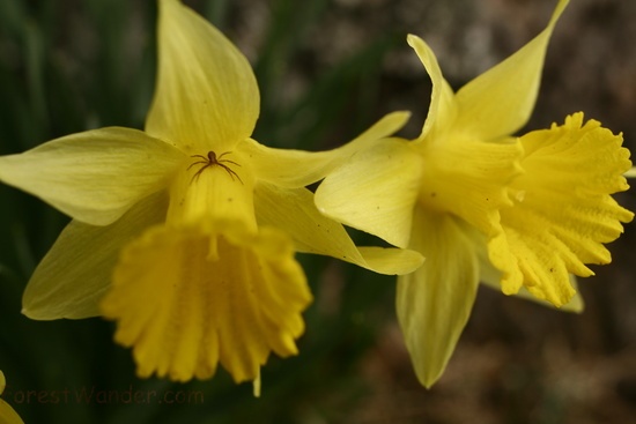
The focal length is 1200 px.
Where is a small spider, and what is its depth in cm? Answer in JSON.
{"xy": [212, 163], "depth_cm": 22.7}
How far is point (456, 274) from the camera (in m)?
0.266
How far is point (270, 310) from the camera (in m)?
0.218
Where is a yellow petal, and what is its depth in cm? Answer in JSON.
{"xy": [208, 302], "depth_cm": 22.3}
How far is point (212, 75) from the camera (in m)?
0.212
